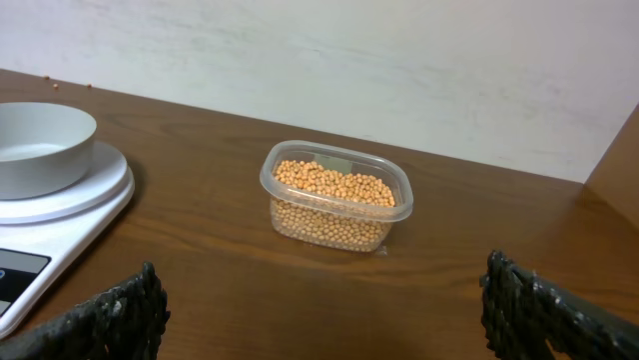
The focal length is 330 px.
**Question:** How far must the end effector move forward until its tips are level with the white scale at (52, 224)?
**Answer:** 6.4 in

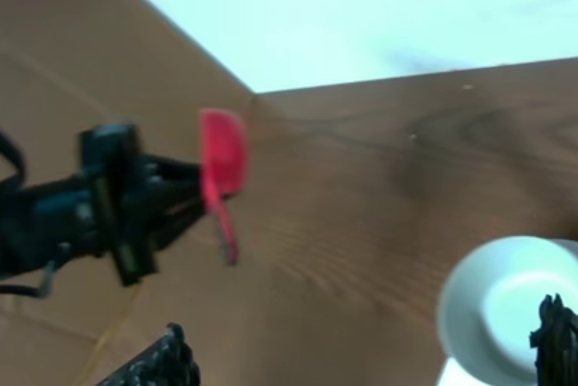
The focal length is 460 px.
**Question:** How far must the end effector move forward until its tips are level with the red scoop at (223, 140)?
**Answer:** 8.9 in

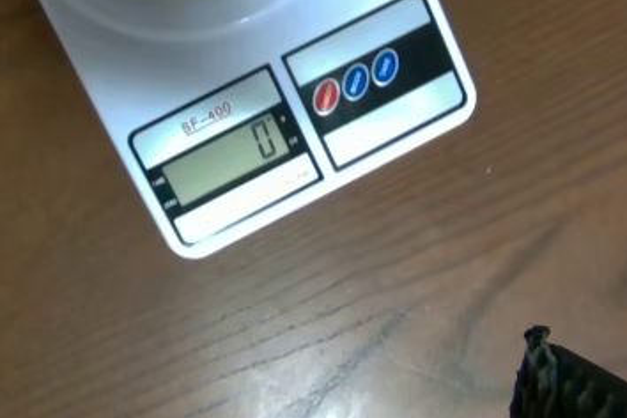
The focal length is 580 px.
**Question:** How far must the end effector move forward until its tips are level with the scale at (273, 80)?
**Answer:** 6.5 in

